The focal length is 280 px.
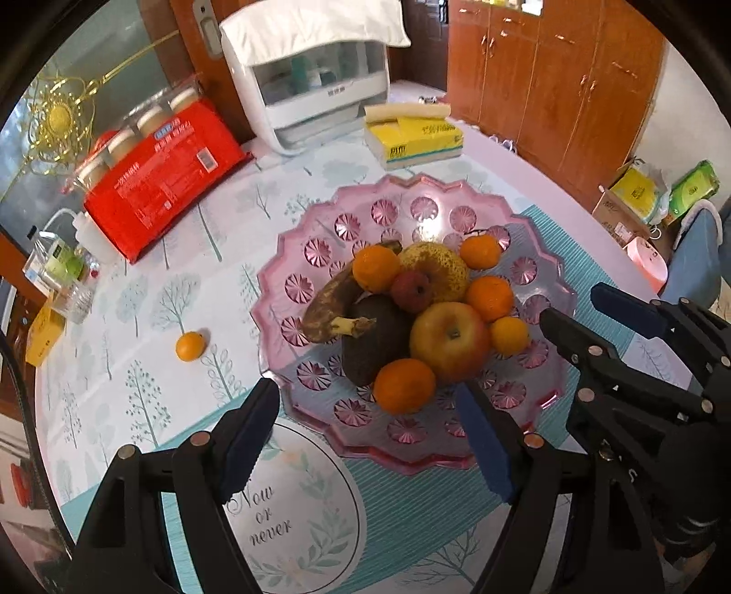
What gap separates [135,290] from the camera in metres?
0.342

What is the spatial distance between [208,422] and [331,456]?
135mm

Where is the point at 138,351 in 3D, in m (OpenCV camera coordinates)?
(-0.310, 0.057, 0.291)

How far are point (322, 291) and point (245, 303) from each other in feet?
0.401

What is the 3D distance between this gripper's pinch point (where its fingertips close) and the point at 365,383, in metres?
0.082

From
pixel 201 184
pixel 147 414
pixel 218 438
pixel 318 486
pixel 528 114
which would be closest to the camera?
pixel 218 438

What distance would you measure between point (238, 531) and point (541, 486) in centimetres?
27.7

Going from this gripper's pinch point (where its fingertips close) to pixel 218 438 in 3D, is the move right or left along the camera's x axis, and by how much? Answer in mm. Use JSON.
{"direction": "left", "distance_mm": 46}

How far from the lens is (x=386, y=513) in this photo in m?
0.195

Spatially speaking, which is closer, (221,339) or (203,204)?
(221,339)

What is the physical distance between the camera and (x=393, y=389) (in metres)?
0.186

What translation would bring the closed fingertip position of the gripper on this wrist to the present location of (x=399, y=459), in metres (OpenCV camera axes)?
(0.023, 0.059, 0.027)

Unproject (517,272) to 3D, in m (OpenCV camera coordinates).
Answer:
(0.149, -0.036, 0.242)

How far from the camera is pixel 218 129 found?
1.198ft

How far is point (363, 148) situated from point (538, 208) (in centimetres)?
29.7

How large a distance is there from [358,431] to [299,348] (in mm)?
85

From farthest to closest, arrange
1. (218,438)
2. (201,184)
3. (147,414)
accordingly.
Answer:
(201,184) → (147,414) → (218,438)

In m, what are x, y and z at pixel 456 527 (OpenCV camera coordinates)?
(0.081, 0.190, 0.181)

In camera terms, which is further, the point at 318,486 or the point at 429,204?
the point at 429,204

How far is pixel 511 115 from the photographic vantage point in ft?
4.287

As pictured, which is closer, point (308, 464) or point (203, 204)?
point (308, 464)

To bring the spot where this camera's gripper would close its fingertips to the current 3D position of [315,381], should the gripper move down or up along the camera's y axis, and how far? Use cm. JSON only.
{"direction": "down", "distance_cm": 2.1}

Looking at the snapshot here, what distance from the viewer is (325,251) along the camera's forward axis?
27.4 centimetres

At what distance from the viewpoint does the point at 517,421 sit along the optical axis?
0.523 feet

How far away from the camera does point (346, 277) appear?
24.5cm

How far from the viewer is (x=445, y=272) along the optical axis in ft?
0.746
